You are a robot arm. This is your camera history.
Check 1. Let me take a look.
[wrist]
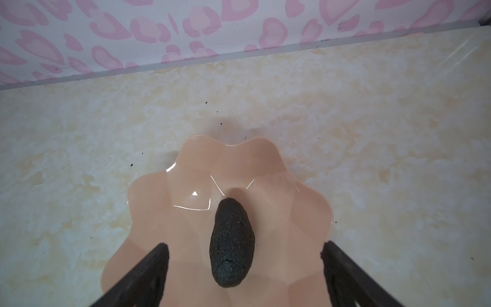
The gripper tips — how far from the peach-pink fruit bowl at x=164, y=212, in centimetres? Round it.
roughly 18 cm
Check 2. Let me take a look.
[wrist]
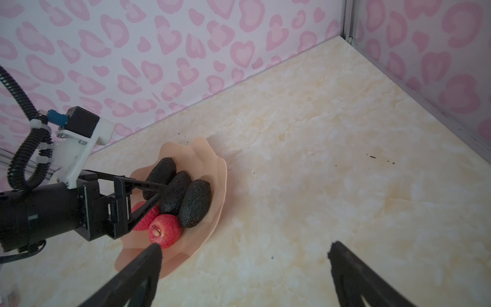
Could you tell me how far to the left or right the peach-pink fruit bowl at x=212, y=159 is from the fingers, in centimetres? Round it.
left by 6 cm
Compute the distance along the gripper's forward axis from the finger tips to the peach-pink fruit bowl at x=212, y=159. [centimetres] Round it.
roughly 25 cm
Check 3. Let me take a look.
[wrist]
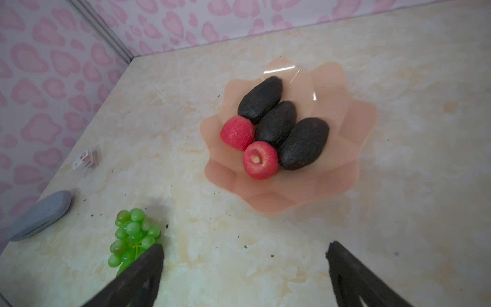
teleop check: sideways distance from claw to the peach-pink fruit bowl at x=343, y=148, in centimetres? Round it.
right by 14 cm
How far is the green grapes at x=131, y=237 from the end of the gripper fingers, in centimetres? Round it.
roughly 25 cm
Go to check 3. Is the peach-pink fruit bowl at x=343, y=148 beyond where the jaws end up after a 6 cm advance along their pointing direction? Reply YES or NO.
YES
